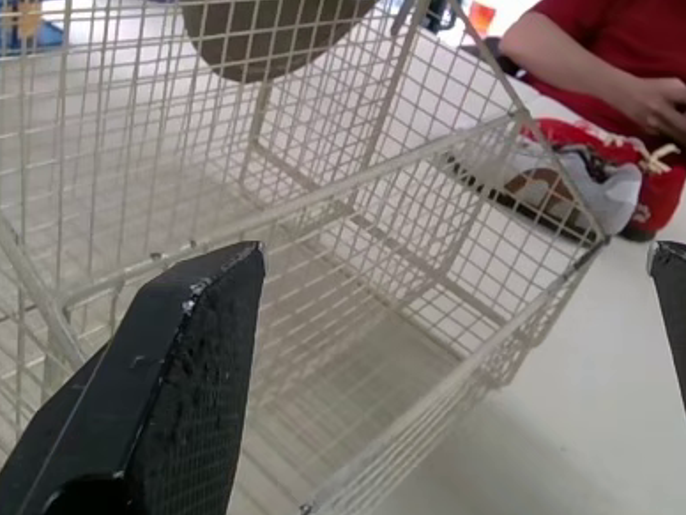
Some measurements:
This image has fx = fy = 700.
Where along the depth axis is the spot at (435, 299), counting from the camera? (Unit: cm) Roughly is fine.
41 centimetres
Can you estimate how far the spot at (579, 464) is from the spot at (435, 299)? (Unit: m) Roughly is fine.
0.12 metres
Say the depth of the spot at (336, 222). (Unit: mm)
416 millimetres
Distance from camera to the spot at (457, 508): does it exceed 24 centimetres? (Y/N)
Y
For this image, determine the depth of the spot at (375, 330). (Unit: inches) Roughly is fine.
15 inches
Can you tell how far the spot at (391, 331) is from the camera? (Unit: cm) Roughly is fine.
38 centimetres
